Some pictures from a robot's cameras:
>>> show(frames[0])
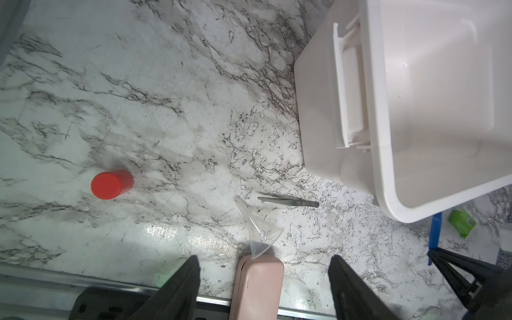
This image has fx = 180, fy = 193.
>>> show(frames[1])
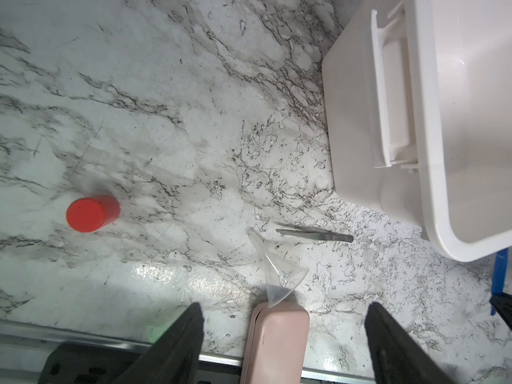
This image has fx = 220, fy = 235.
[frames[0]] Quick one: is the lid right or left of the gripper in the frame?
left
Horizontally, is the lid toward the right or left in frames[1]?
left
